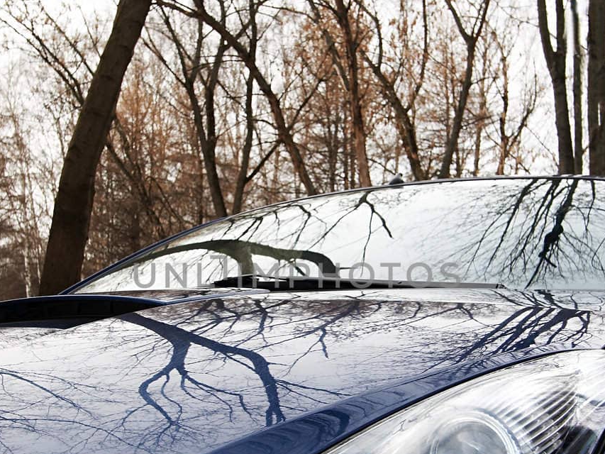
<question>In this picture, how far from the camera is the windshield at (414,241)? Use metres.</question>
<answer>Estimated at 2.66 metres.</answer>
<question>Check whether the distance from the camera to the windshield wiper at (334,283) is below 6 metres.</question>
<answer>yes</answer>
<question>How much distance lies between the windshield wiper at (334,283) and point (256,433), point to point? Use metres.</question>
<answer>Somewhere around 0.97 metres.</answer>
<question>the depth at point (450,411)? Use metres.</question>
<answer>1.58 metres.</answer>
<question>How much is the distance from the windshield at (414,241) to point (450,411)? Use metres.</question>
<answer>Roughly 1.11 metres in a straight line.</answer>
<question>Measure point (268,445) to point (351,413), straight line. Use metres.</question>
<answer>Roughly 0.12 metres.</answer>
